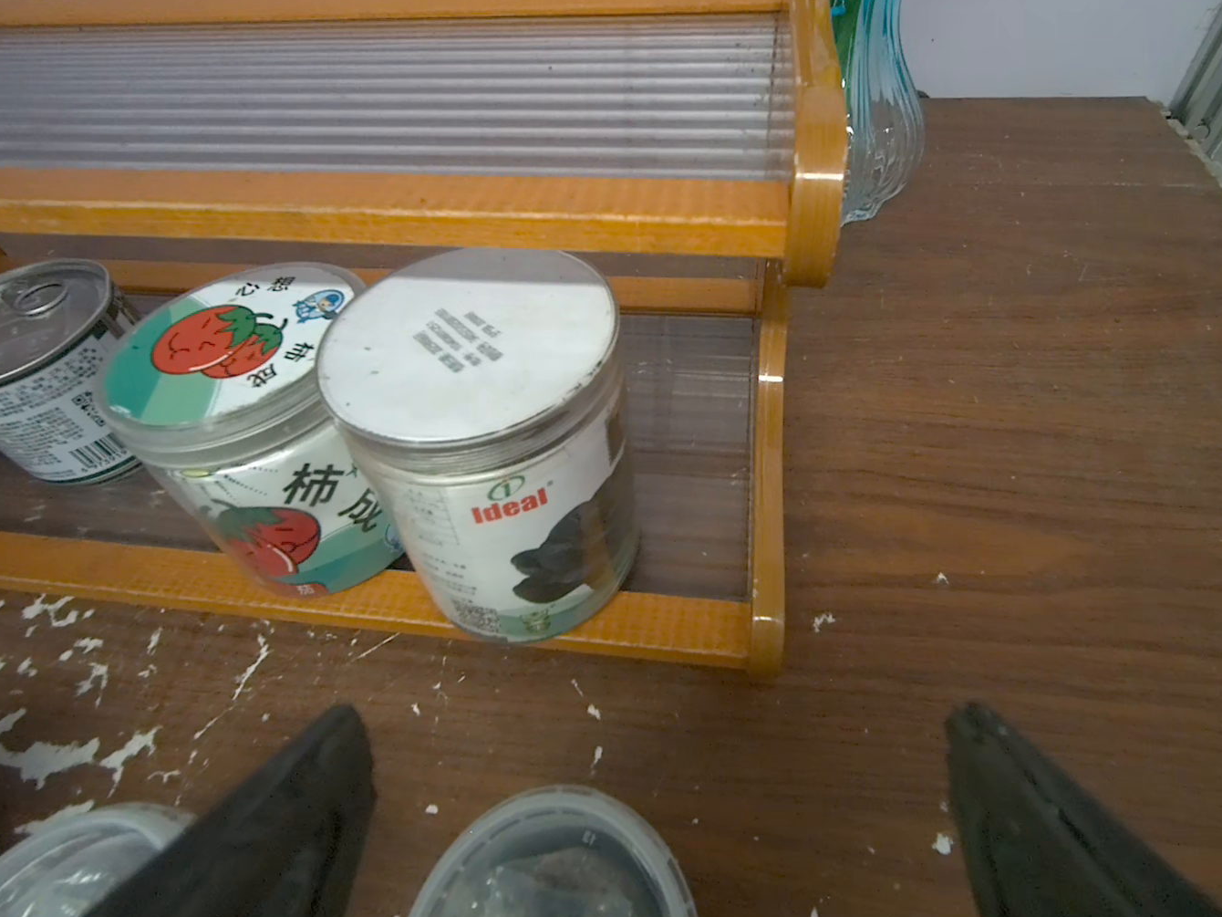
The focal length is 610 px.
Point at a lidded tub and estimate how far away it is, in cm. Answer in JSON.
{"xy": [549, 879], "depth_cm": 14.6}
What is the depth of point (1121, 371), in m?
0.312
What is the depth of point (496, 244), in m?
0.147
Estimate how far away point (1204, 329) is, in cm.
32.8
